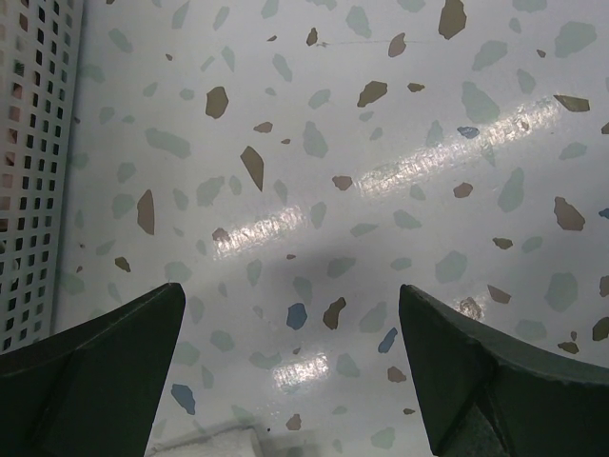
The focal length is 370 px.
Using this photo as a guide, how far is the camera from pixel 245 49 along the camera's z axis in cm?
21.7

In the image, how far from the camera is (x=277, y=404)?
220 mm

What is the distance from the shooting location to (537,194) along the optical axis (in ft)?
0.644

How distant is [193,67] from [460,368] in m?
0.216

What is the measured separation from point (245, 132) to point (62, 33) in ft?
0.369

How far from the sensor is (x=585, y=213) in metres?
0.193

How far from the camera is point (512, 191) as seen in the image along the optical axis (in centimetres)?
19.8

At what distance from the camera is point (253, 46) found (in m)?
0.217

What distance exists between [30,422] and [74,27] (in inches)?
9.14

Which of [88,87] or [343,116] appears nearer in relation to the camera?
[343,116]

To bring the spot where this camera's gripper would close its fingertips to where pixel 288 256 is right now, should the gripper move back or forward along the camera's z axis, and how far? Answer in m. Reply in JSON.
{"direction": "forward", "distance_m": 0.069}

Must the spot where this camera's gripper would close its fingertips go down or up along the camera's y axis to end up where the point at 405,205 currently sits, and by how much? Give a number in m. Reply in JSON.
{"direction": "up", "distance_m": 0.039}

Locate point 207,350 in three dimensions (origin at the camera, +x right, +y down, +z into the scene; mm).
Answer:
(-63, 73, 225)

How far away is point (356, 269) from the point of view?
0.693ft

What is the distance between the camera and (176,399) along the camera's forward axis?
0.229 m

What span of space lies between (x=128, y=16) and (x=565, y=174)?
270mm

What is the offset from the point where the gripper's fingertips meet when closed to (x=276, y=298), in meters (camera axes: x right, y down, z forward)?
(-0.012, 0.015, 0.070)

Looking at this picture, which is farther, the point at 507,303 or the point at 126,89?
the point at 126,89

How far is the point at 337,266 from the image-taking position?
213 mm

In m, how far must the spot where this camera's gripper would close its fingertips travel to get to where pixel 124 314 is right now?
0.062

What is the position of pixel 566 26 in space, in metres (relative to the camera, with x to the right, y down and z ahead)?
(0.134, -0.108, 0.192)

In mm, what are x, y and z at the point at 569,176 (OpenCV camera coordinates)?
(137, -29, 194)

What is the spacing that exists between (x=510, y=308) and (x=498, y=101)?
0.112m

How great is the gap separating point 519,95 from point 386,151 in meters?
0.075

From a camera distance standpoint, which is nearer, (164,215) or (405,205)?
(405,205)
